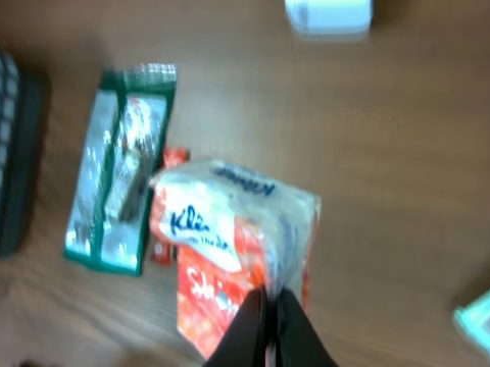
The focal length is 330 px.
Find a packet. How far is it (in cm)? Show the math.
Pixel: (133, 105)
Endpoints: (100, 269), (138, 67)
Size in the image = √((138 - 100)² + (269 - 67)²) = 206 px
Real size ≈ 29.7 cm
Distance from the camera = focal length × real size / size in the image = 330 × 29.7 / 206 = 47.6 cm
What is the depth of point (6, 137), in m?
0.505
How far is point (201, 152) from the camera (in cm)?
43.3
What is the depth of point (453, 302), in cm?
32.0
